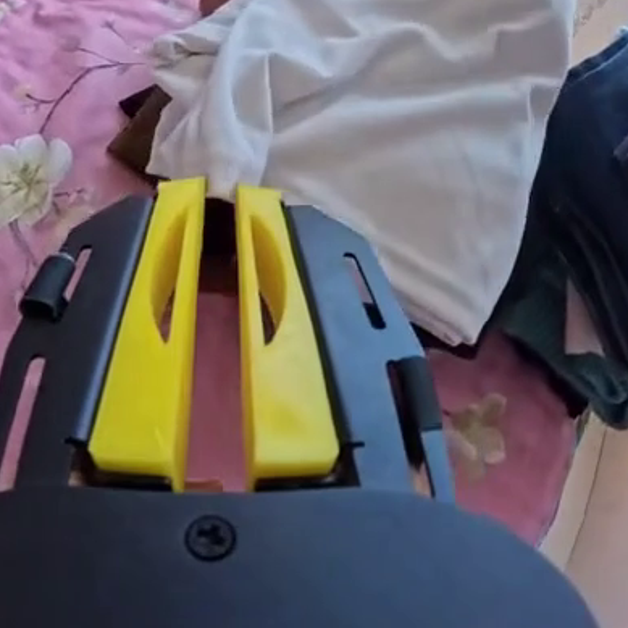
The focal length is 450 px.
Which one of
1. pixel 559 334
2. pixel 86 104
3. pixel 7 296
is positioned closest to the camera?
pixel 7 296

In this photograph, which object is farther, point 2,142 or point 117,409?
point 2,142

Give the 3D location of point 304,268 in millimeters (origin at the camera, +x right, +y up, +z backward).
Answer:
(-2, 9, -95)

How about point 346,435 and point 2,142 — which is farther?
point 2,142

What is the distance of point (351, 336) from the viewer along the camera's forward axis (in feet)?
0.281

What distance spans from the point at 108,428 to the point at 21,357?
0.071ft

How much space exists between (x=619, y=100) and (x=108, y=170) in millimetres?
386

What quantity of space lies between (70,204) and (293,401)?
301mm

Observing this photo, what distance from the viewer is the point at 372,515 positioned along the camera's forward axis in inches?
2.36

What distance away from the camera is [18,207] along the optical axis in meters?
0.279

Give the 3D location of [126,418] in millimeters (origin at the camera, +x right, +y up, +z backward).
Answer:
(-29, -18, -68)

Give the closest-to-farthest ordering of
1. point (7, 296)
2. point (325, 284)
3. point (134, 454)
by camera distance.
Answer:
1. point (134, 454)
2. point (325, 284)
3. point (7, 296)

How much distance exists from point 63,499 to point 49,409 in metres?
0.018

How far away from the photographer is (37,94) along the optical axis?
0.307m

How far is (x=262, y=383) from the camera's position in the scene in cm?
7.8

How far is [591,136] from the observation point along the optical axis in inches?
10.37

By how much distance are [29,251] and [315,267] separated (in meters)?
0.273

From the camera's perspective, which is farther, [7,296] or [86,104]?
[86,104]

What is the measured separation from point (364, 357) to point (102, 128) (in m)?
0.342

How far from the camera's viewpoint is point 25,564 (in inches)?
1.84

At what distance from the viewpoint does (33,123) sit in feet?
0.980

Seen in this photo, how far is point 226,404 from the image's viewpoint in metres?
0.312

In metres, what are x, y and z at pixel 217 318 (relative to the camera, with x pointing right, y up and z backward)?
(-0.070, -0.005, -0.330)
